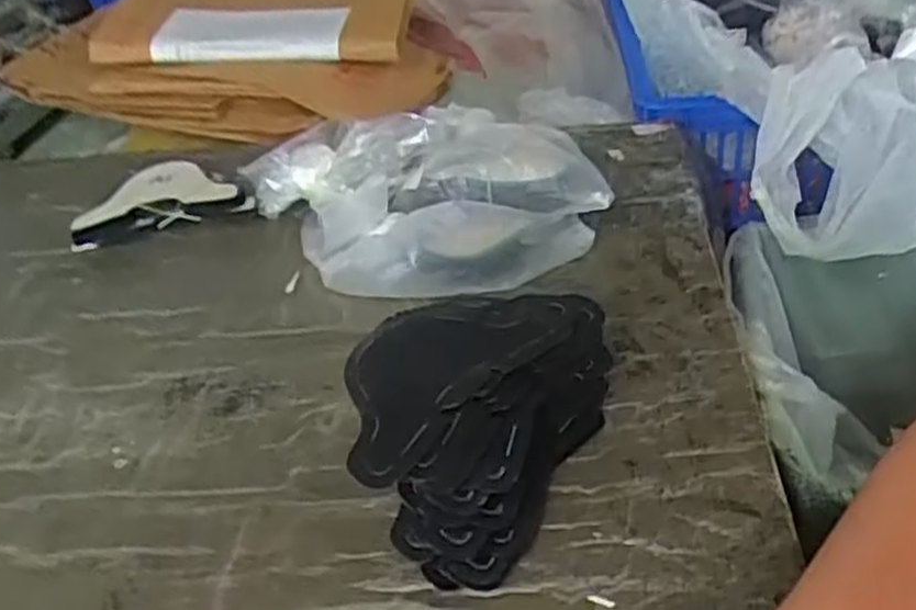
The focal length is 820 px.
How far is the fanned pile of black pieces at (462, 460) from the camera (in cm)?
47.5
